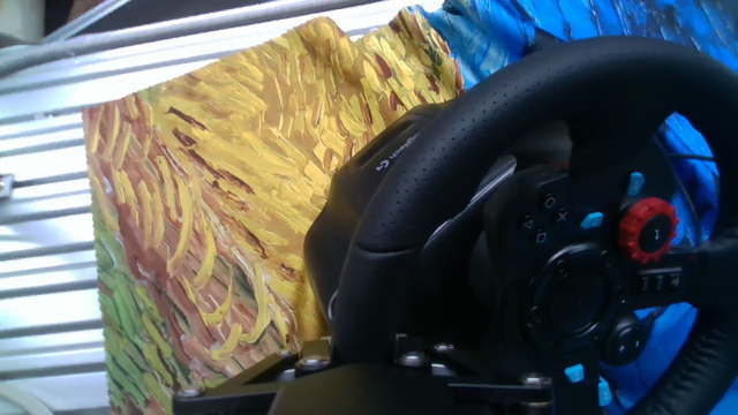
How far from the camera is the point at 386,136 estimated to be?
0.44m

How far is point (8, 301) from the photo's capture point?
1.710ft

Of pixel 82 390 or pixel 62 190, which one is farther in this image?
pixel 62 190

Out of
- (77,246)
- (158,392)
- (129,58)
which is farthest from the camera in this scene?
(129,58)

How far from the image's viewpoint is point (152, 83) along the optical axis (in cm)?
58.4

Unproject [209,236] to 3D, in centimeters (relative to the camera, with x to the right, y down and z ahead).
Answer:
(-16.1, 3.3, 51.4)

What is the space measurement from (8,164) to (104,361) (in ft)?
0.86

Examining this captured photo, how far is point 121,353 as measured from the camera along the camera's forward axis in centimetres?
49.0

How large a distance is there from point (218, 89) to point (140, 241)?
0.586 ft

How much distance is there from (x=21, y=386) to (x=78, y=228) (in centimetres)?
15.7

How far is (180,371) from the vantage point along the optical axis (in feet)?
1.56

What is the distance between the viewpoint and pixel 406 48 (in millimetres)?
540

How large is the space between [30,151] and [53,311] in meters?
0.19

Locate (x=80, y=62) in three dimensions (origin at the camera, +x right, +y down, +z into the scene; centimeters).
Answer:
(-34.4, -16.5, 61.6)

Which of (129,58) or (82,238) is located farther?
(129,58)

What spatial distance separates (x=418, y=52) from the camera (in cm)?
53.5

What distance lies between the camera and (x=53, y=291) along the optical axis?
519 mm

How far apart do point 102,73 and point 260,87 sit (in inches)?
7.82

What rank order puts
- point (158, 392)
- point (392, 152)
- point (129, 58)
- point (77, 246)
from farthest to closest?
1. point (129, 58)
2. point (77, 246)
3. point (158, 392)
4. point (392, 152)

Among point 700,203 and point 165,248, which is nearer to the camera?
point 700,203

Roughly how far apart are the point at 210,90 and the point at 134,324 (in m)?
0.25

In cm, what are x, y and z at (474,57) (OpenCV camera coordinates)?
(10.4, -15.0, 53.3)

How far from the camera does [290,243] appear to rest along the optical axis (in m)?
0.50
